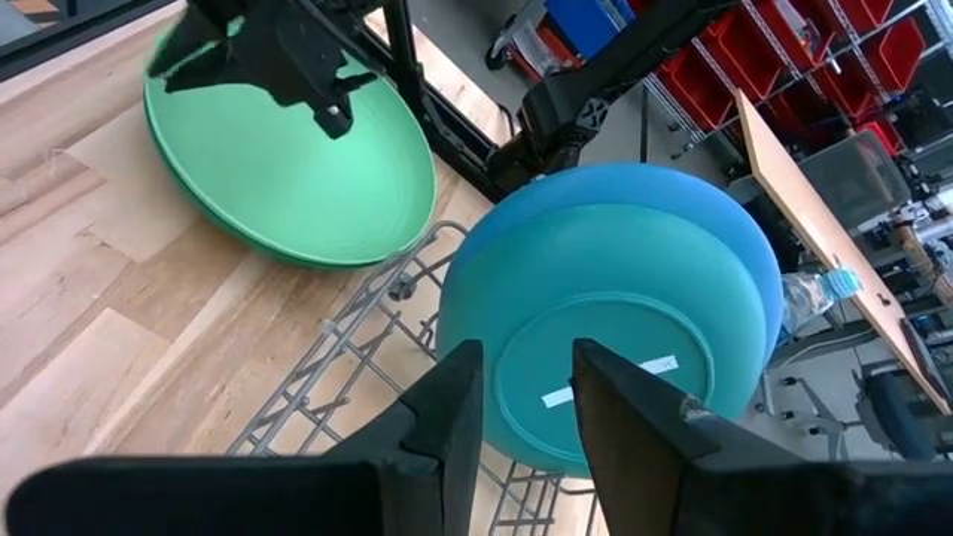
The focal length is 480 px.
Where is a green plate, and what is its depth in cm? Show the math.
Location: (322, 198)
Edges: (171, 172), (433, 173)
Size in pixels = √((433 - 171)² + (173 - 172)²) = 262 px
Real size ≈ 23.1 cm
Depth = focal length · real size / size in pixels = 480 · 23.1 / 262 = 42.3 cm
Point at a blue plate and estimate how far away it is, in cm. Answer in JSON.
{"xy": [644, 185], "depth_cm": 31.4}
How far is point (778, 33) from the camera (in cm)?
292.5
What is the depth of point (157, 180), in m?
0.356
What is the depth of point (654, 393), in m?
0.074
